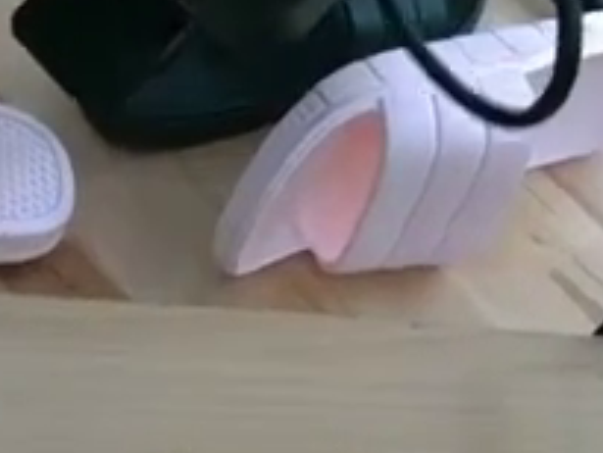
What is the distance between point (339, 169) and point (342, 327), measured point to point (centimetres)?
Approx. 14.6cm
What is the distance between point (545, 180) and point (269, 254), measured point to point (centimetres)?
Approx. 17.0cm
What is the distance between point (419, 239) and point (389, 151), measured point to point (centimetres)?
Approx. 6.1cm
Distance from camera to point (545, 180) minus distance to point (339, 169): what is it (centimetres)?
Approx. 11.4cm
